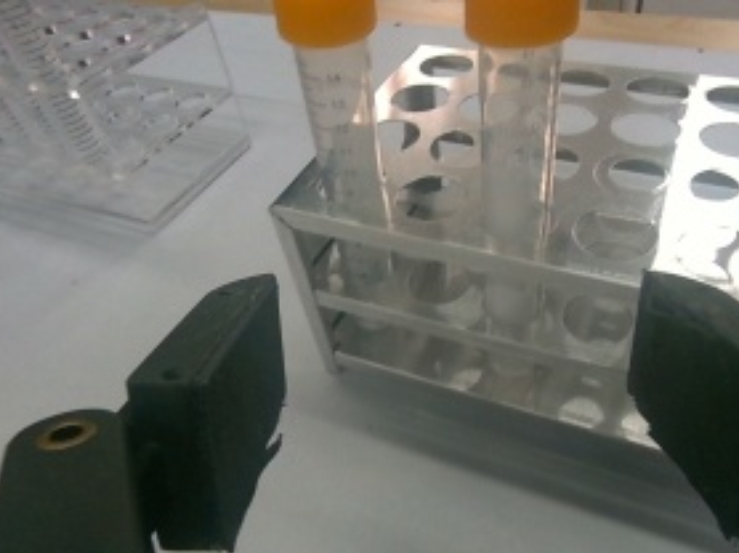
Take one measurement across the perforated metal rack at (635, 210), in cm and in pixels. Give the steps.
Physical size ~ 11.3 cm
Edges: (613, 432), (650, 72)
Size in pixels = sqrt((650 - 613)**2 + (432 - 72)**2) = 362 px
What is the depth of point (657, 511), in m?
0.16
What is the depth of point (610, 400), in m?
0.16
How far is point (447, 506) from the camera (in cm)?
16.9
